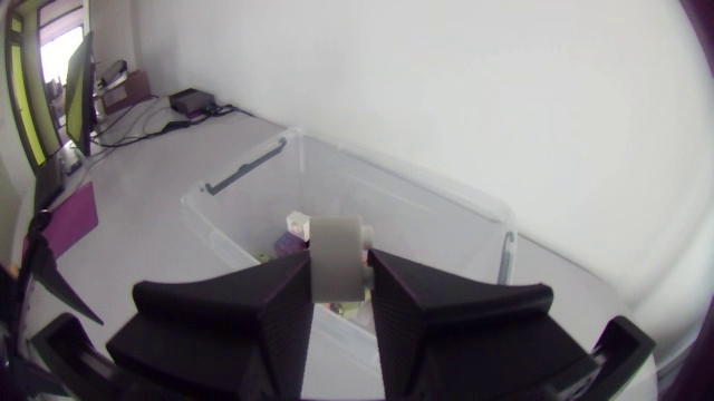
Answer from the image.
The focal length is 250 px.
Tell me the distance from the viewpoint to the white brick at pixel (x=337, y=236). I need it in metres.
0.101 metres
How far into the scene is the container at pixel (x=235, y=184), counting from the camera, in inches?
10.1 inches
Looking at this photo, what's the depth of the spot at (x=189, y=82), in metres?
0.968 metres
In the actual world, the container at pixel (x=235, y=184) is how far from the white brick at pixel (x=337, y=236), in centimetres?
19.7 centimetres
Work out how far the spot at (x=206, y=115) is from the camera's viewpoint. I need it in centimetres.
76.0 centimetres
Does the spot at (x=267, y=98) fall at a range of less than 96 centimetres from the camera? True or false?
true
